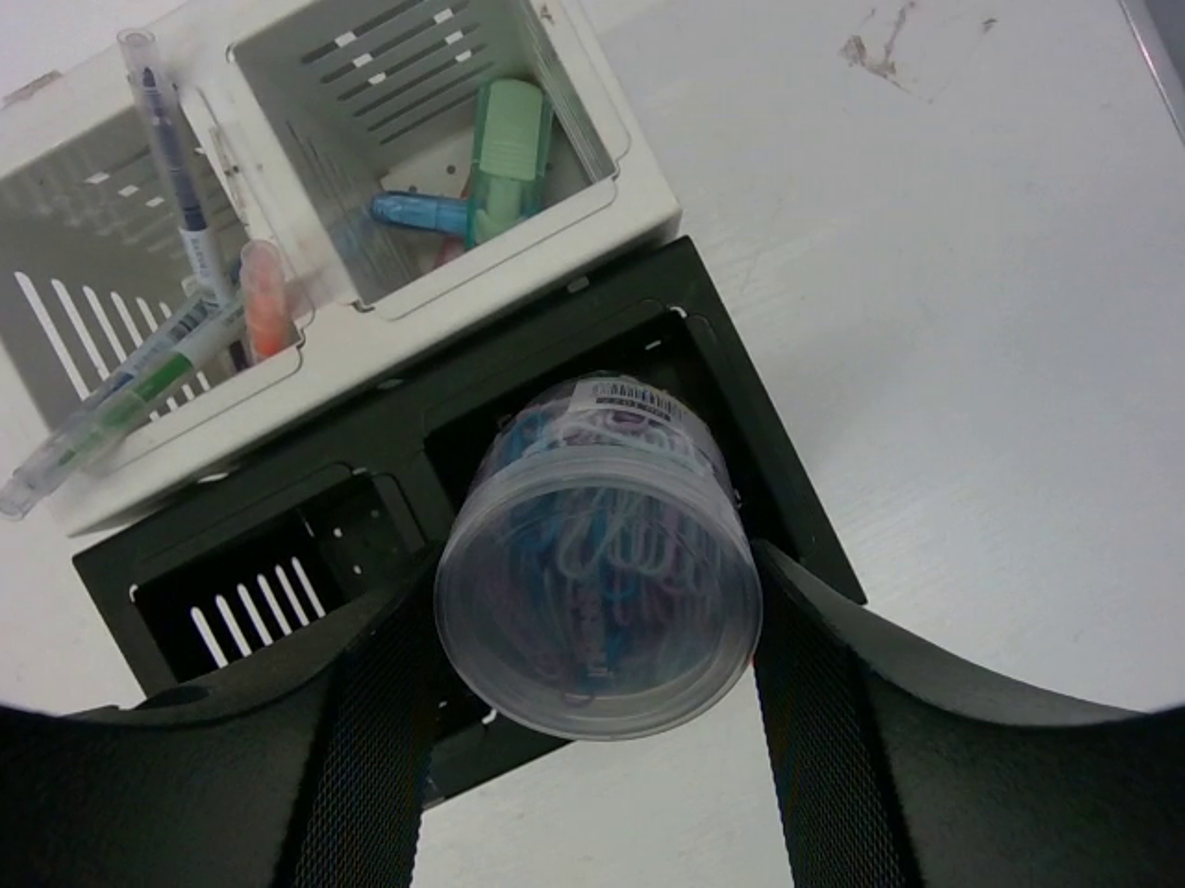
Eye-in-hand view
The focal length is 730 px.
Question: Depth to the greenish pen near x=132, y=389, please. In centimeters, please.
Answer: about 19.6 centimeters

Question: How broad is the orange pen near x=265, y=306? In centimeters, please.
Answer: about 1.0 centimeters

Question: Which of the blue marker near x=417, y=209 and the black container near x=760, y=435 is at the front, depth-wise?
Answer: the black container

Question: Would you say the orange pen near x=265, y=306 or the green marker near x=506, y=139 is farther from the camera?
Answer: the green marker

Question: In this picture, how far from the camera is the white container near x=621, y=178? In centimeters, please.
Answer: about 18.4 centimeters

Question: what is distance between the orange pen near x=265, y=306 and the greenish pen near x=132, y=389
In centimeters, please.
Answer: about 5.2 centimeters

